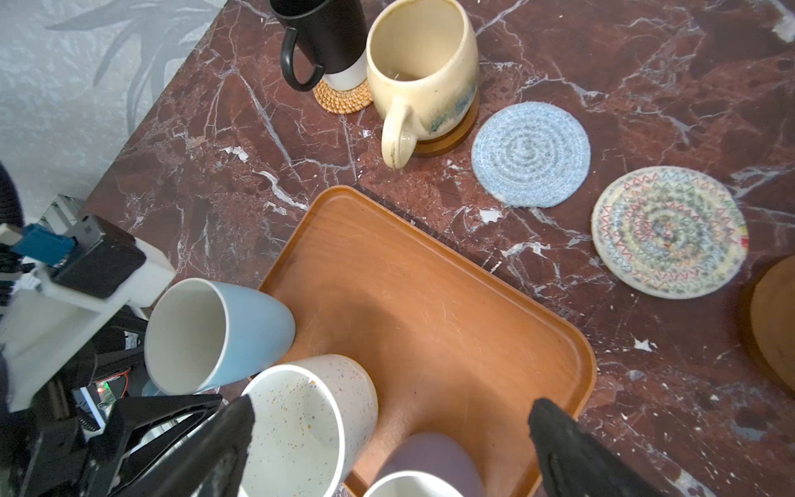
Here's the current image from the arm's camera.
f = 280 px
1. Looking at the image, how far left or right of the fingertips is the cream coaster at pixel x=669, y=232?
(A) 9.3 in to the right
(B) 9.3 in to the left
A
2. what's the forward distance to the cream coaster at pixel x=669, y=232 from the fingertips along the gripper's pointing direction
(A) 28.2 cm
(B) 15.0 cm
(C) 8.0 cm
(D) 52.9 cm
B
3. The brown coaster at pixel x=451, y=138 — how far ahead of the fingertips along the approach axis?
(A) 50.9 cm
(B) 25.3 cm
B
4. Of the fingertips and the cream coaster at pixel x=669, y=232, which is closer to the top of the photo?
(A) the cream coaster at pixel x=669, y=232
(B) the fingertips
A
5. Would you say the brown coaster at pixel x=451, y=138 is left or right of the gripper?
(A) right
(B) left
A
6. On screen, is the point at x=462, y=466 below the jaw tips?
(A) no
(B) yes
B
